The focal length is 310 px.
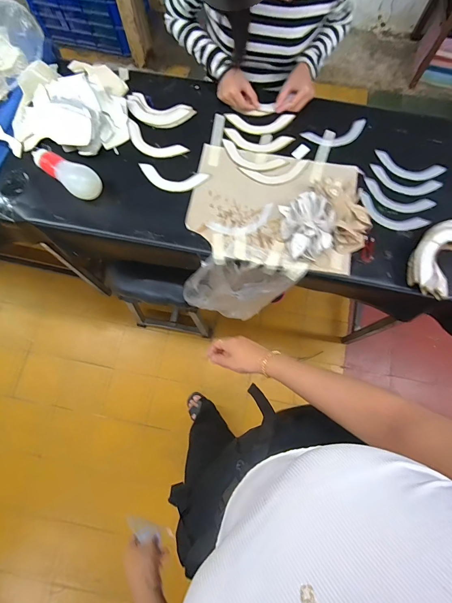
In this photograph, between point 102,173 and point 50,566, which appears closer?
point 102,173

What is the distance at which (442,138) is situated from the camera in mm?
776

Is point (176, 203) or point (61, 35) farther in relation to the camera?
point (61, 35)

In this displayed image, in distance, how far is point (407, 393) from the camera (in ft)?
4.30

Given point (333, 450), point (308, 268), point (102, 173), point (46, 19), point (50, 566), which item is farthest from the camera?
point (46, 19)

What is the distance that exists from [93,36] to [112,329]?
166.5cm

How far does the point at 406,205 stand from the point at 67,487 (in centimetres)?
152.8

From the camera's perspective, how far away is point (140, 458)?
132.7 cm

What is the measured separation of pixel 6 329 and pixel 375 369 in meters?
1.66

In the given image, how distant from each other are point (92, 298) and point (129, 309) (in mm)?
177

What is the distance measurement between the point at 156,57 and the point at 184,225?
69.96 inches

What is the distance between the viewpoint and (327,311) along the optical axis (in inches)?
55.79

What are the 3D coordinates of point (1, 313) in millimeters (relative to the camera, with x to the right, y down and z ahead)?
(-1041, 53, 1446)

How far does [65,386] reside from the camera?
1.37m

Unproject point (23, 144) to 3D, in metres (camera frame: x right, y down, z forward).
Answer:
(-0.504, -0.390, 0.778)

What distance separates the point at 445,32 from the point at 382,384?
1.67 metres

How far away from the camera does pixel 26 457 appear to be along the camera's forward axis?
4.199 ft

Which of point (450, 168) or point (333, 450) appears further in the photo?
point (450, 168)

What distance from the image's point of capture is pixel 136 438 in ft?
4.43

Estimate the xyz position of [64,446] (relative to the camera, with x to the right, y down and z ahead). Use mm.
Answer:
(-670, 604, 1299)

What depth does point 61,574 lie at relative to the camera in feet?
3.77

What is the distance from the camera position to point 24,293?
1448 millimetres

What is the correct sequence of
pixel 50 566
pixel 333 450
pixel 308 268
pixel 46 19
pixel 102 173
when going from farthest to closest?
1. pixel 46 19
2. pixel 50 566
3. pixel 102 173
4. pixel 308 268
5. pixel 333 450
